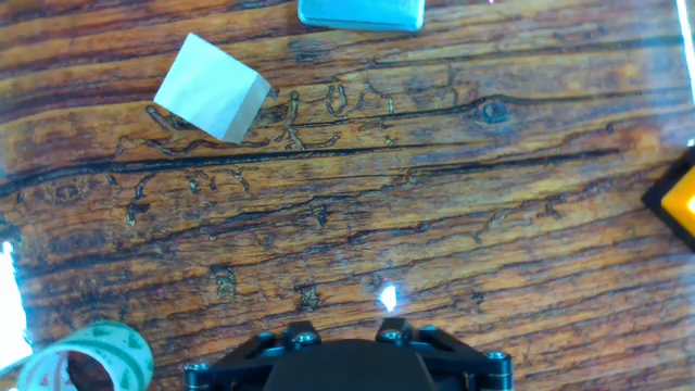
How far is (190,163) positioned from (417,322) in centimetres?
25.0

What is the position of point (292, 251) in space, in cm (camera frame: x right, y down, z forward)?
(-5.4, 4.5, 44.5)

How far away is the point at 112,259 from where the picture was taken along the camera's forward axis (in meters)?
0.45

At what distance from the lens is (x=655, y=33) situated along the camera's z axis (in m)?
0.43

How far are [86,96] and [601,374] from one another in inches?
20.72

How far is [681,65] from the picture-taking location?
0.43m

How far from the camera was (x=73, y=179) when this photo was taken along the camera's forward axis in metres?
0.44

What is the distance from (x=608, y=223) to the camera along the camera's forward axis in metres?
0.44

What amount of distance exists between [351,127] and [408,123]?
0.05 metres

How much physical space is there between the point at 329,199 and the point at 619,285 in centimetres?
27.2

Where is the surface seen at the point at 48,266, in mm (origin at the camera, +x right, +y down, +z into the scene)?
(-277, 58, 448)

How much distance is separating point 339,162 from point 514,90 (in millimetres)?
166

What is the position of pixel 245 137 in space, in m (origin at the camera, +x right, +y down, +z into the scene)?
(-0.094, -0.058, 0.437)

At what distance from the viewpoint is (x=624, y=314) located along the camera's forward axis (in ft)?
1.46

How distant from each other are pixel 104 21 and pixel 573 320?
495 mm

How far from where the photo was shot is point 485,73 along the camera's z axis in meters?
0.43

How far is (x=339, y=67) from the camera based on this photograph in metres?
0.43

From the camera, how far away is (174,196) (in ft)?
1.45
